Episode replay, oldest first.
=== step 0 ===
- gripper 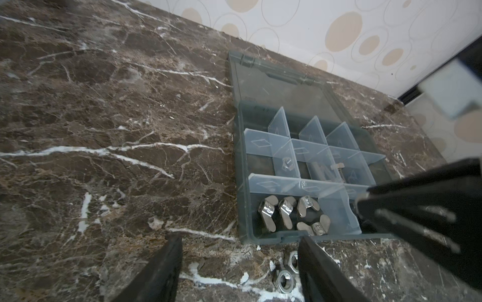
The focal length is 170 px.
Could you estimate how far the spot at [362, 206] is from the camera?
Estimated at 6.7 in.
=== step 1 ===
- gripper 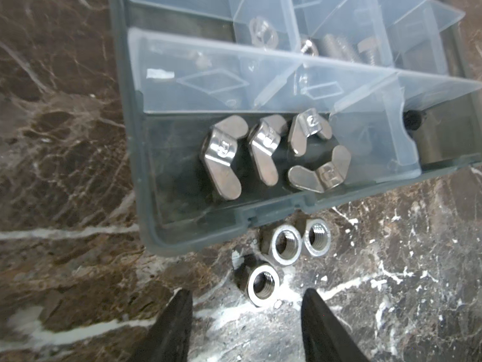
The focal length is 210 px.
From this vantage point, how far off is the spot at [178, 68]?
Roughly 3.3 in from the viewpoint.
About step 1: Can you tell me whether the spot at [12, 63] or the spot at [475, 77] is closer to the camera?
The spot at [12, 63], it seems.
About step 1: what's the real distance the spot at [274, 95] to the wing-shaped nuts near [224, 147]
approx 1.7 in
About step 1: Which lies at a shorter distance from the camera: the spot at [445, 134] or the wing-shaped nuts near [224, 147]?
I'd say the wing-shaped nuts near [224, 147].
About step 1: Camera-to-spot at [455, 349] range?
The camera is 8.2 in from the spot at [455, 349].
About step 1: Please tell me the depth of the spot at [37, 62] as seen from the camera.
Around 4.3 in.
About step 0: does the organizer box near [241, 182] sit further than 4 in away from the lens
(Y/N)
Y
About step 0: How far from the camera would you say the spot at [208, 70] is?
Roughly 14.5 in.
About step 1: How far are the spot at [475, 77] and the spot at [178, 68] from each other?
Somewhere around 18.9 in.
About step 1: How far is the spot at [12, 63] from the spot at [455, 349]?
roughly 15.6 in
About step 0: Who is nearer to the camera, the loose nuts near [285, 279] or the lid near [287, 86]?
Pretty sure it's the loose nuts.
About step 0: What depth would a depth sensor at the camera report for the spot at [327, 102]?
I'd say 18.5 in.
